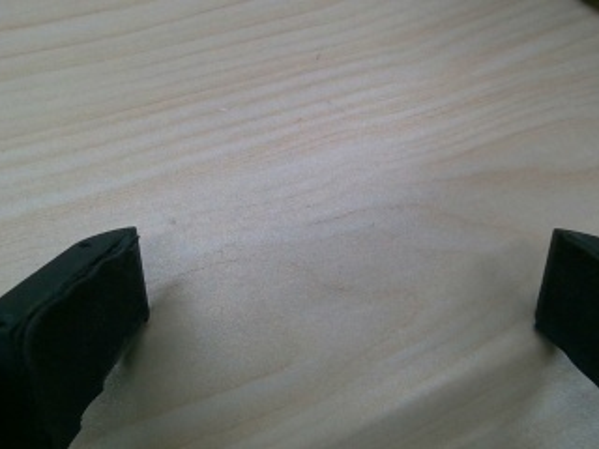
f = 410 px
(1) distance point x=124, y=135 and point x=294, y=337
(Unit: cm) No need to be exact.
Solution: Close to 8 cm.
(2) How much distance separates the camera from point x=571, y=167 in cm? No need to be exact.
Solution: About 11 cm.
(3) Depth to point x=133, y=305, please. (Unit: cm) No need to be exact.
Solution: It's about 8 cm away.
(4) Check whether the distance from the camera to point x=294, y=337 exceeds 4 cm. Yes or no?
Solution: yes
